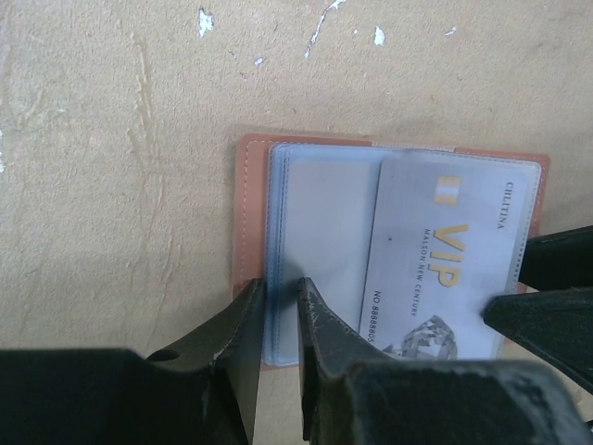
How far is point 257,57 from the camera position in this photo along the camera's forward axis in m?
0.137

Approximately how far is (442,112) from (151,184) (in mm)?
131

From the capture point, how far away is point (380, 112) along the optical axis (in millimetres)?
157

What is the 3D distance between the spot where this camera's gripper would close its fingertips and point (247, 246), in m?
0.021

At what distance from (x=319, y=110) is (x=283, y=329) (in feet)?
0.311

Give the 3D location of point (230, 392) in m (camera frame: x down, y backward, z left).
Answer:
(0.030, -0.064, 0.013)

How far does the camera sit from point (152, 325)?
0.474ft

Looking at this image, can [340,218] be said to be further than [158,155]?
Yes

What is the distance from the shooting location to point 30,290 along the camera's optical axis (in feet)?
0.420

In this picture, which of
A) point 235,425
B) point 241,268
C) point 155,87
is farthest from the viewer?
point 241,268

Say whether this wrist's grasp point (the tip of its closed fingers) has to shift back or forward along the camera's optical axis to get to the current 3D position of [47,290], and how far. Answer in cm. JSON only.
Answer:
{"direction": "back", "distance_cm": 1.8}

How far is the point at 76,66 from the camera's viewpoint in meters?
0.119

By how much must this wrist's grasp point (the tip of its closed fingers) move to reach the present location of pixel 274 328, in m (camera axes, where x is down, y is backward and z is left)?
(0.020, -0.008, 0.003)

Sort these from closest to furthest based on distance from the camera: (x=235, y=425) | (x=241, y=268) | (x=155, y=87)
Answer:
(x=235, y=425), (x=155, y=87), (x=241, y=268)

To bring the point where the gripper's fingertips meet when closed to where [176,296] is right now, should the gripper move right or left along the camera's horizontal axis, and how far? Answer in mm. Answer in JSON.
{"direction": "left", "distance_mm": 42}

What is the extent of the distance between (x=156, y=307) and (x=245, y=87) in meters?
0.093

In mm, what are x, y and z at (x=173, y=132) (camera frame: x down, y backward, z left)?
(-34, -132, 47)

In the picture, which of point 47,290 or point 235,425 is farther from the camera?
point 47,290

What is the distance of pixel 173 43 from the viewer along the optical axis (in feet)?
0.415

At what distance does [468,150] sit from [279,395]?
15.0 centimetres

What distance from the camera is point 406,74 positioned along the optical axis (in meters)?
0.157

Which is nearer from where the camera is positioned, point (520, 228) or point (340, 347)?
point (340, 347)

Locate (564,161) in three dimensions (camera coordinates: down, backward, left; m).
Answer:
(-0.036, -0.198, -0.147)

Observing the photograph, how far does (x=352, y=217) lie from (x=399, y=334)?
0.064m

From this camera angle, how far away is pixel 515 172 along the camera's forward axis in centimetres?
15.9

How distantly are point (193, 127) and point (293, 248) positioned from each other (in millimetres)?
61

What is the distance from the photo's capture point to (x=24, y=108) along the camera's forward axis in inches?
4.59
